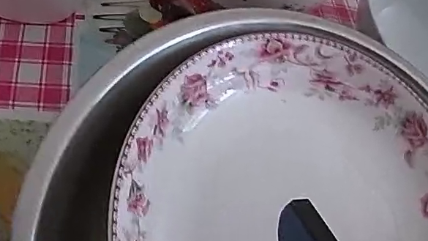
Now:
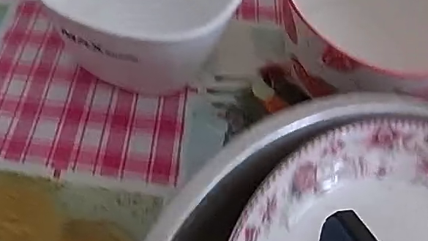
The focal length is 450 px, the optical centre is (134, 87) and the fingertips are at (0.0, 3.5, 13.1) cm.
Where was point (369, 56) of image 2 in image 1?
out of view
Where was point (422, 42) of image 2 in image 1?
out of view
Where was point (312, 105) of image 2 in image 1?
[197, 20]
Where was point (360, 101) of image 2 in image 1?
[247, 15]
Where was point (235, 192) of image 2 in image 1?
[123, 106]
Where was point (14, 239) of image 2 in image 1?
out of view
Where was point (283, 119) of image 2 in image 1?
[167, 33]
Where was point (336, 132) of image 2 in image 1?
[224, 45]
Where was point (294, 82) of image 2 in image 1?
[180, 3]
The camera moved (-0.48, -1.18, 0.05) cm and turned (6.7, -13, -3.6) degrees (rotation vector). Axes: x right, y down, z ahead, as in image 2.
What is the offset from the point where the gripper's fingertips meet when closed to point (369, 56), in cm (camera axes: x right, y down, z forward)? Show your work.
In image 1: out of view, so can't triangulate
Depth ≈ 26.3 cm
Right of the camera ≈ 15.2 cm
Down from the camera ≈ -2.1 cm
Offset = (right, down, depth) - fingertips = (15.2, -2.1, 26.3) - (0.0, 3.5, 13.1) = (15.2, -5.6, 13.2) cm
Between the fingers? no
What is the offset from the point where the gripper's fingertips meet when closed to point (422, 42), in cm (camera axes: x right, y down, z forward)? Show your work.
In image 1: out of view, so can't triangulate
Depth ≈ 22.9 cm
Right of the camera ≈ 17.2 cm
Down from the camera ≈ -2.7 cm
Offset = (right, down, depth) - fingertips = (17.2, -2.7, 22.9) - (0.0, 3.5, 13.1) = (17.2, -6.2, 9.8) cm
Between the fingers? no
